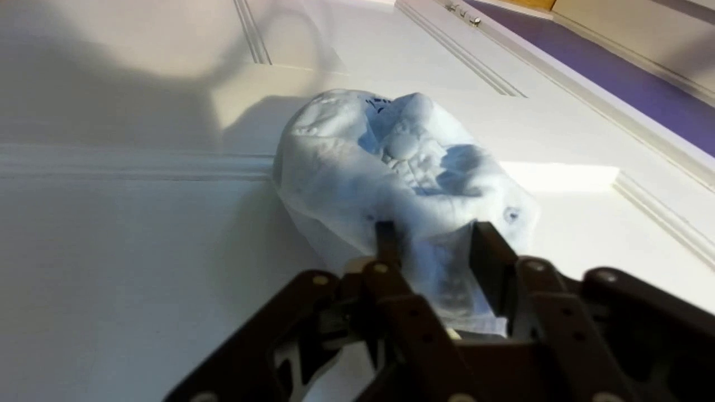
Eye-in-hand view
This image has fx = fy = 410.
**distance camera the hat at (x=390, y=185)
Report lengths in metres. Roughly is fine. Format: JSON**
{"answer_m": 0.17}

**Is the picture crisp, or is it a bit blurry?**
A bit blurry

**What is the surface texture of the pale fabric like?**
Wrinkled and creased

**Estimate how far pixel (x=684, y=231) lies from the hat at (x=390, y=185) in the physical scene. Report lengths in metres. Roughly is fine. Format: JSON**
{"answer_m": 0.39}

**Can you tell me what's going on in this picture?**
A dark robotic gripper is at a crumpled white cloth item that looks like a hat, in front of a white panelled surface.

